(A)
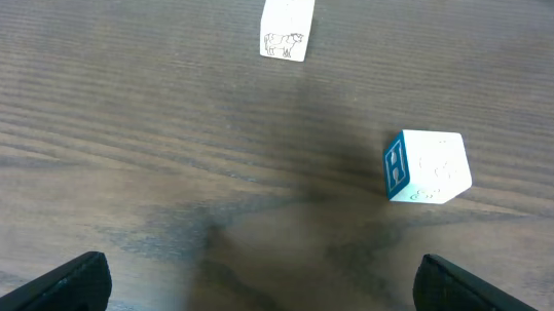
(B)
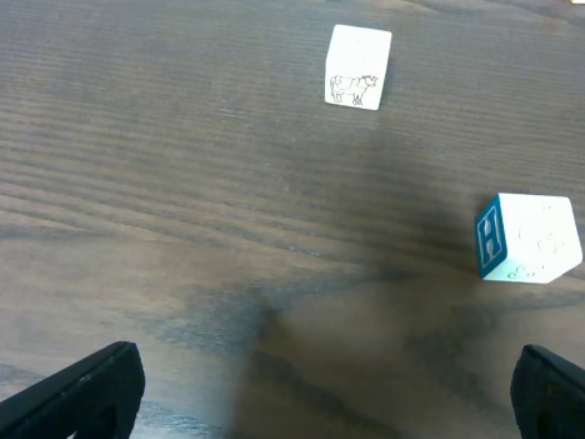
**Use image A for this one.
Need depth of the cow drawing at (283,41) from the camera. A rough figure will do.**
That's 21 cm.

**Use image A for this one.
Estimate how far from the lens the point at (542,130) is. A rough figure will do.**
Estimated at 22 cm.

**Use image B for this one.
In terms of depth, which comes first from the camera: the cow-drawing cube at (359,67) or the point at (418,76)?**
That's the cow-drawing cube at (359,67).

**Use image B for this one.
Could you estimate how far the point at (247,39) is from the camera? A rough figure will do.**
About 25 cm from the camera.

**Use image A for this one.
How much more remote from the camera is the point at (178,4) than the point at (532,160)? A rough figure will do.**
About 4 cm.

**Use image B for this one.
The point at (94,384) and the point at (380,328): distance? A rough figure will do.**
12 cm or so.

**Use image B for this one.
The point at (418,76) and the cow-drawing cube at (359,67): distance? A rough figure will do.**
That's roughly 5 cm.

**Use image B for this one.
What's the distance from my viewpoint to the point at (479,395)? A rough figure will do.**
Close to 16 cm.

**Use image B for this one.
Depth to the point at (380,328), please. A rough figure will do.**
The depth is 17 cm.

